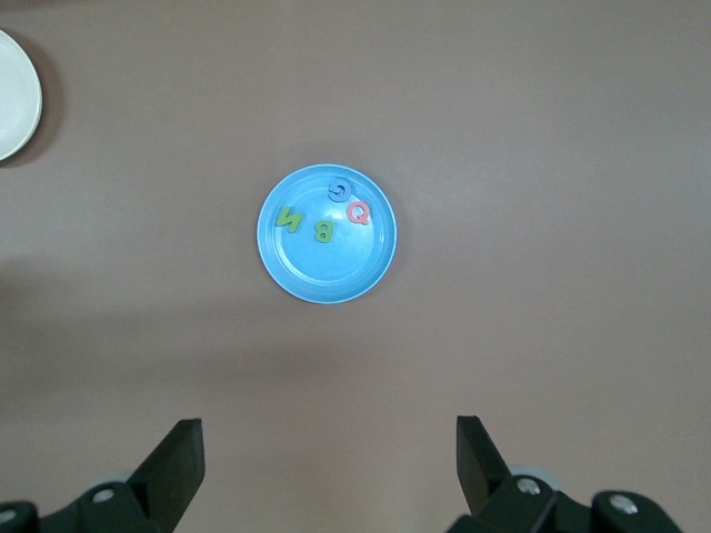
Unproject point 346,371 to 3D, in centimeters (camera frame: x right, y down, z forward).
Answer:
(-1.8, 15.5, 64.8)

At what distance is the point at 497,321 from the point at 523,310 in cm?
4.3

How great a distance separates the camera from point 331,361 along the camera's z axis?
0.647 metres

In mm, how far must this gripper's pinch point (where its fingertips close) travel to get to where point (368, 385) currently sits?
500

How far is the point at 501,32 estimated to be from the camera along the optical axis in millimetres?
615

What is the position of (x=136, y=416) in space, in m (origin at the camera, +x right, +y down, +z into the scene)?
(-0.338, 0.227, 0.650)

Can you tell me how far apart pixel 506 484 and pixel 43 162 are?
751 millimetres

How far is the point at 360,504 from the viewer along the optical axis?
2.170 ft

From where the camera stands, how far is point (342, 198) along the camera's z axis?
24.59 inches

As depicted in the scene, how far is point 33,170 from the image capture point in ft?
2.059

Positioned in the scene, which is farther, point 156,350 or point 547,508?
point 156,350

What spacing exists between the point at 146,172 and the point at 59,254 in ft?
0.591

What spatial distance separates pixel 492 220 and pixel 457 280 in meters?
0.103

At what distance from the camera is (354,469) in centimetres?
65.8

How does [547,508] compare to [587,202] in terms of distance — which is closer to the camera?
[547,508]

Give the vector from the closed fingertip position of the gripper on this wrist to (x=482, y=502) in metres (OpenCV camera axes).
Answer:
(0.045, 0.004, -0.048)

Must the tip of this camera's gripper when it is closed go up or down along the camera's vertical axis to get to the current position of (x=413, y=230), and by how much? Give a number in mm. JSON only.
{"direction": "up", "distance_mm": 116}

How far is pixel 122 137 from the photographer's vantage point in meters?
0.625

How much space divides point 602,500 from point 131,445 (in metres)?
0.720

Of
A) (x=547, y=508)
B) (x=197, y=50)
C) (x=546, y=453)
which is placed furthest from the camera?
(x=546, y=453)

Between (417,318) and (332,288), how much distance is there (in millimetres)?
134

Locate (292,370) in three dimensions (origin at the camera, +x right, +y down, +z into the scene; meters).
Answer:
(-0.098, 0.154, 0.647)

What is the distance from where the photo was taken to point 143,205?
63.2 centimetres

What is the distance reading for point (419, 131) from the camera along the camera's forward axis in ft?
2.050

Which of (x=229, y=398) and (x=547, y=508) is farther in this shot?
(x=229, y=398)

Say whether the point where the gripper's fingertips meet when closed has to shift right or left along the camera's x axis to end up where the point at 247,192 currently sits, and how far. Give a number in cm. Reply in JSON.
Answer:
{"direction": "left", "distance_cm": 15.2}

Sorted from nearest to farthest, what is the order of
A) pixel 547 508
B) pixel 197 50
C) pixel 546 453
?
pixel 547 508 → pixel 197 50 → pixel 546 453
